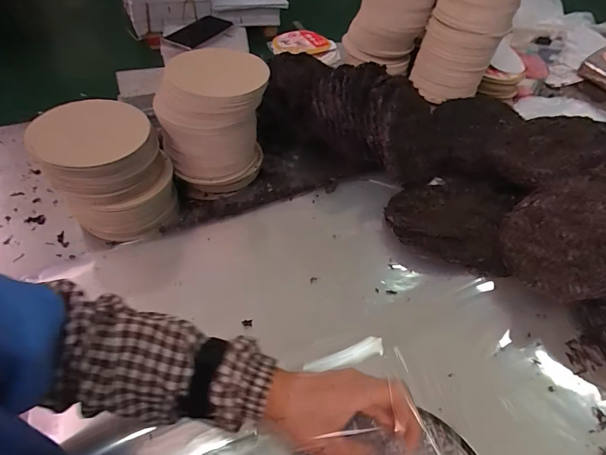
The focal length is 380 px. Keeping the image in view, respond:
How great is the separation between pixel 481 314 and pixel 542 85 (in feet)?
2.763

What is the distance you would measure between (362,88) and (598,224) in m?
0.425

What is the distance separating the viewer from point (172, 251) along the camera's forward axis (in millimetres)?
589

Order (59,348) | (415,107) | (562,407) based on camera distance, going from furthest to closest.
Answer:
1. (415,107)
2. (562,407)
3. (59,348)

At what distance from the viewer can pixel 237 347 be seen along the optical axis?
1.146 ft

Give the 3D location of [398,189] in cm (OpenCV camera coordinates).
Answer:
(18.6, -7.4, 73.8)

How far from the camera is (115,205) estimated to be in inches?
21.58

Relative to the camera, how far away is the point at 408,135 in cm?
70.3

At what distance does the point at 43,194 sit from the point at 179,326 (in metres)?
0.464

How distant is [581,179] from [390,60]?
1.646 ft

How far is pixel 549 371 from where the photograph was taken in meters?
0.515

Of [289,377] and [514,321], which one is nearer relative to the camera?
[289,377]

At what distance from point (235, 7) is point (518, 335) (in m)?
2.372

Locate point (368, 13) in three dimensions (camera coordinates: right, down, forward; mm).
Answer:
(144, -469, 825)

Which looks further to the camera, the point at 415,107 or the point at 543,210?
the point at 415,107

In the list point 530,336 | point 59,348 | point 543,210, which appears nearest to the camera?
point 59,348

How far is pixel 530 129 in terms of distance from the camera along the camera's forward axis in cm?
72.5

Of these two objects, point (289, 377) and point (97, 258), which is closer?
point (289, 377)

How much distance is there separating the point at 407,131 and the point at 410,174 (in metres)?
0.084

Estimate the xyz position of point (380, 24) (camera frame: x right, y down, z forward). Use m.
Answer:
(0.173, -0.454, 0.843)

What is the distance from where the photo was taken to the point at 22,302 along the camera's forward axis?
0.301 m

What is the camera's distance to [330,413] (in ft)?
1.054

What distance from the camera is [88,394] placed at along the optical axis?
31.7cm
